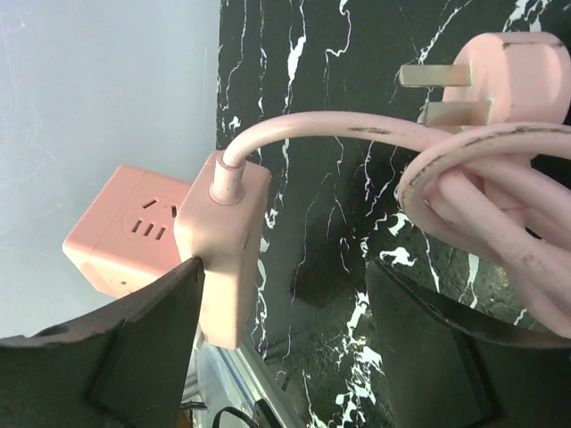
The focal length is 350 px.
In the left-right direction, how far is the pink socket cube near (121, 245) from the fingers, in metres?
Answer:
Left by 0.080 metres.
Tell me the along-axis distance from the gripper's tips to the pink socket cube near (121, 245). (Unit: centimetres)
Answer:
Around 1.8 centimetres.
